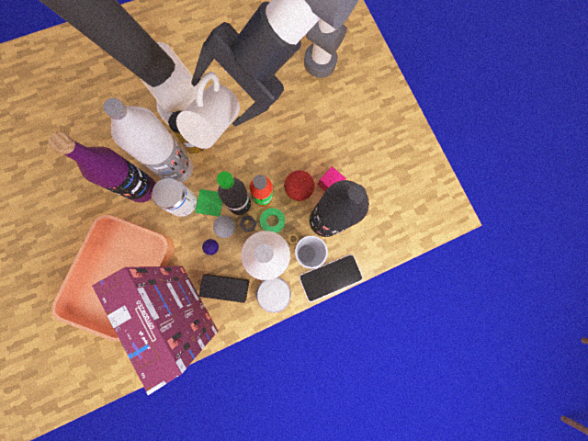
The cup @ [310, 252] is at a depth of 78 centimeters.
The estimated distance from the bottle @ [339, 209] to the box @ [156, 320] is 35 centimeters.
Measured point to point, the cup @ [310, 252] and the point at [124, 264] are 47 centimeters apart.
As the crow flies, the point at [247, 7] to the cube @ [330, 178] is 57 centimeters.
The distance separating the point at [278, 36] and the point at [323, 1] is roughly 7 centimeters.
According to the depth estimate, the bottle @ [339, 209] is 53 centimeters from the camera.
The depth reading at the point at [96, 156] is 55 centimeters.
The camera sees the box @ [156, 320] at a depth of 47 centimeters.
